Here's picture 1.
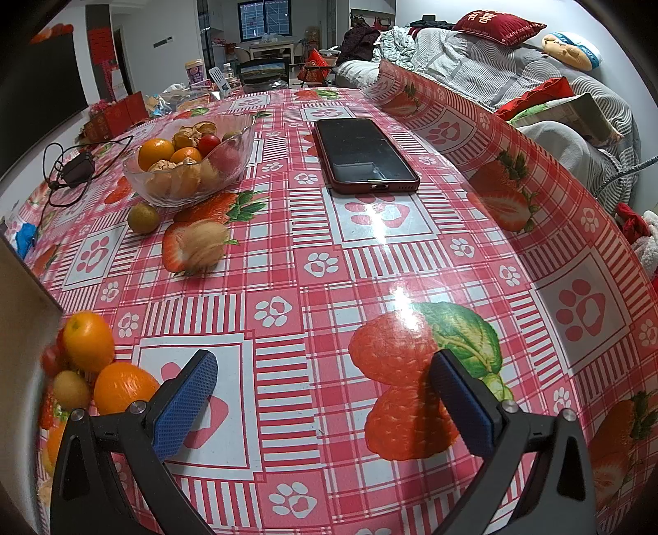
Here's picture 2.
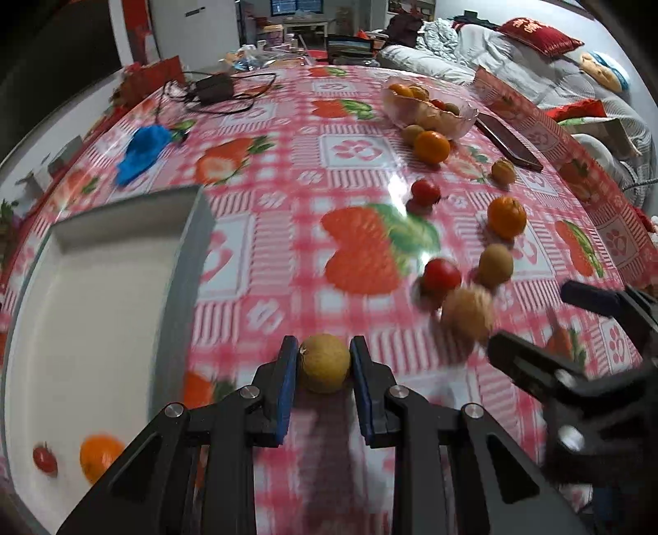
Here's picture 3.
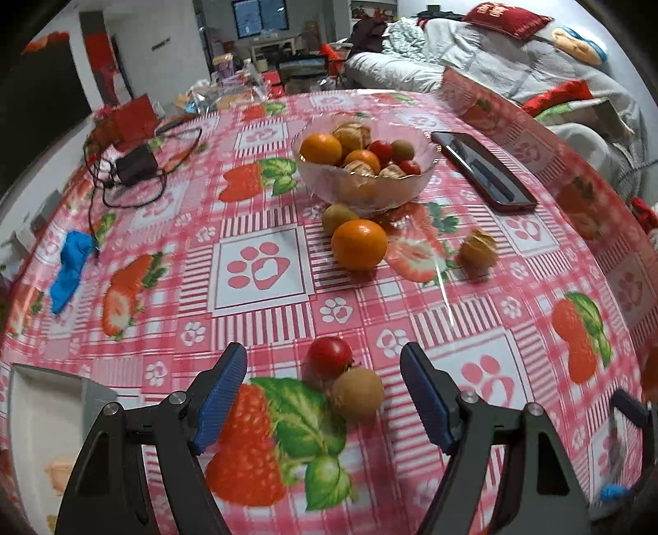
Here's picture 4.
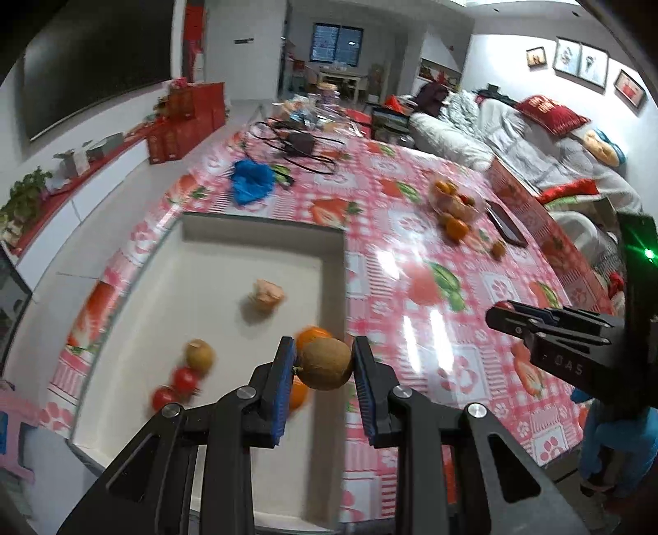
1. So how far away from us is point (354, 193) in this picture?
About 415mm.
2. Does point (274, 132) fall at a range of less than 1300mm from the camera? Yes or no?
Yes.
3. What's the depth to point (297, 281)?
About 267mm.
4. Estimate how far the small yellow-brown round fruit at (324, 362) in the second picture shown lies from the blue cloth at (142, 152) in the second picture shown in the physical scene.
About 333mm.
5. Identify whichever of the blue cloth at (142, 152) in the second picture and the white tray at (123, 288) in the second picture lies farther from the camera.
The blue cloth.
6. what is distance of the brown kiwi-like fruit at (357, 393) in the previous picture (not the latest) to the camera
About 106mm.
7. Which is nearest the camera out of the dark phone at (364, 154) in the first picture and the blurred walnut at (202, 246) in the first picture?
The blurred walnut.
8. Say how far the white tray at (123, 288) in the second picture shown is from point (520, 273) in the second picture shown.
About 299mm.
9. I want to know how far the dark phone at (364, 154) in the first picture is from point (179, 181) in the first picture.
About 161mm.
